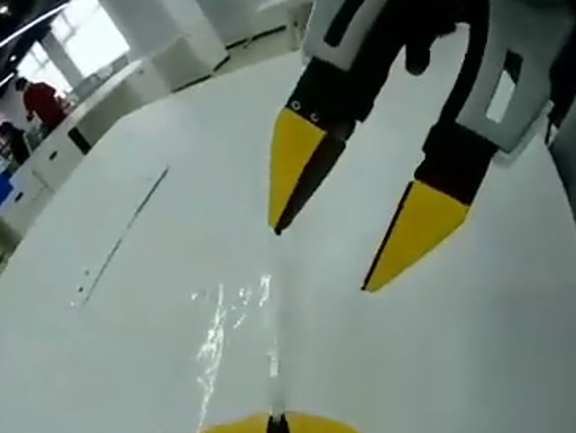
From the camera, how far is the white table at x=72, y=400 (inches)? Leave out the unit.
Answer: 11.7
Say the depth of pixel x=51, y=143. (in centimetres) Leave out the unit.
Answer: 194.2
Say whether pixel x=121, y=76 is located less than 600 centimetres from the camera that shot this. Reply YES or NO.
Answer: YES
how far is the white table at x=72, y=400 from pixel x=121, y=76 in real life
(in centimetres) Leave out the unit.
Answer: 314.8
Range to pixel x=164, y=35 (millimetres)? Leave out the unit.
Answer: 3659
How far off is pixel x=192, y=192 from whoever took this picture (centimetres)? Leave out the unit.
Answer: 49.5
